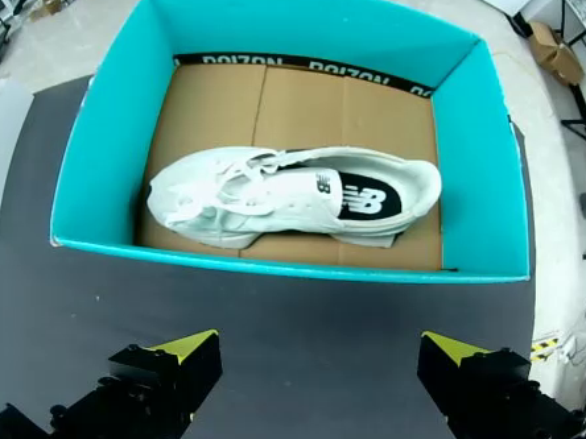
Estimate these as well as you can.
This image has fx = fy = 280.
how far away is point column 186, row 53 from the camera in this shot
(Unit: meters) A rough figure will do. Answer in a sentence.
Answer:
The distance between the lens and point column 186, row 53 is 0.33 meters.
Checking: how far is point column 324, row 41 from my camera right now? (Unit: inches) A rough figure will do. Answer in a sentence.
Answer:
Seen from the camera, point column 324, row 41 lies at a depth of 12 inches.
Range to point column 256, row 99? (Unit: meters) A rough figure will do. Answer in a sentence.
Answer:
Along the camera's viewing axis, point column 256, row 99 is 0.35 meters out.
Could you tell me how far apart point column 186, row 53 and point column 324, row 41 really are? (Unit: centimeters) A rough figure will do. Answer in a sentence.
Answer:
Going straight from point column 186, row 53 to point column 324, row 41 covers 19 centimeters.
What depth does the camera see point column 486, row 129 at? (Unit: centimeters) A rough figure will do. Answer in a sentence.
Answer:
Seen from the camera, point column 486, row 129 lies at a depth of 24 centimeters.
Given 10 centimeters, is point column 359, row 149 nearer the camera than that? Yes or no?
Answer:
no
